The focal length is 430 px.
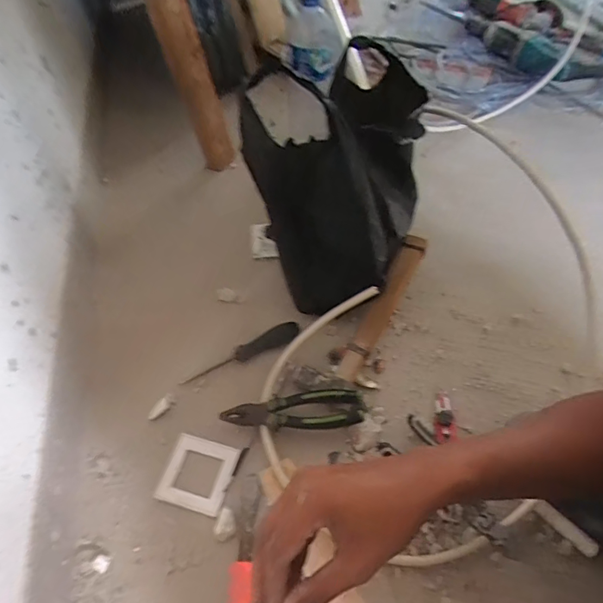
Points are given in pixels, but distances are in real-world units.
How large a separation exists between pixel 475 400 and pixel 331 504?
0.418m

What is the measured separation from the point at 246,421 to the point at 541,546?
1.276 feet

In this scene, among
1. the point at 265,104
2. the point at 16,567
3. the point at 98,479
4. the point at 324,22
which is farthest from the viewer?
the point at 265,104

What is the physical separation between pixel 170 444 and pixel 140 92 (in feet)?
2.794

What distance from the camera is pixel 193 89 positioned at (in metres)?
0.813

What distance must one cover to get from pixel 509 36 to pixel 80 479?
4.058 feet

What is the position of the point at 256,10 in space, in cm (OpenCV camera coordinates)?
(-11.5, -73.6, 109.3)

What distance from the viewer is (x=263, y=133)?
1.636ft

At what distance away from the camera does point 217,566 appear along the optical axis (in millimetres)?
509

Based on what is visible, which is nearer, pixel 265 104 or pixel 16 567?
pixel 16 567

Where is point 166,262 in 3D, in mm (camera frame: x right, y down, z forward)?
(-272, -78, 869)

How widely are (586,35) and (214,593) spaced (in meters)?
1.440

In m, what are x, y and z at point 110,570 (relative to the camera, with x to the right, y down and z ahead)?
(-0.224, 0.316, 0.508)

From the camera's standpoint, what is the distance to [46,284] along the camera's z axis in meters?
0.575

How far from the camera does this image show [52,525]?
48.5 cm

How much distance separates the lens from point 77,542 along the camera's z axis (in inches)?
20.58

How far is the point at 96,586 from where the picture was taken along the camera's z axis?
19.67 inches

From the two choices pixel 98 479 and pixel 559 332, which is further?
pixel 559 332

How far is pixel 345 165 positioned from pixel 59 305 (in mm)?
433

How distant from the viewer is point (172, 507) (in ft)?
1.793

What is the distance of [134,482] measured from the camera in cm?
56.3

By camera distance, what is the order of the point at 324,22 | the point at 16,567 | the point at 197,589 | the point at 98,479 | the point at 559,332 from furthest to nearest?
the point at 324,22, the point at 559,332, the point at 98,479, the point at 197,589, the point at 16,567
